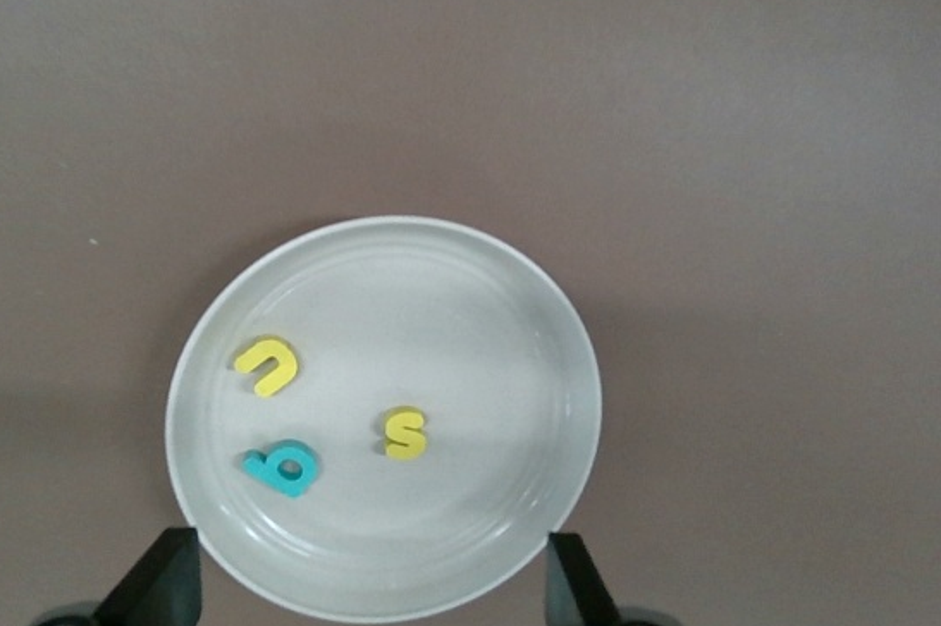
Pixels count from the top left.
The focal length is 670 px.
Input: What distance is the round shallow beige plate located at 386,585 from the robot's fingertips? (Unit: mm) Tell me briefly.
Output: The round shallow beige plate located at 386,585 lies roughly 191 millimetres from the fingertips.
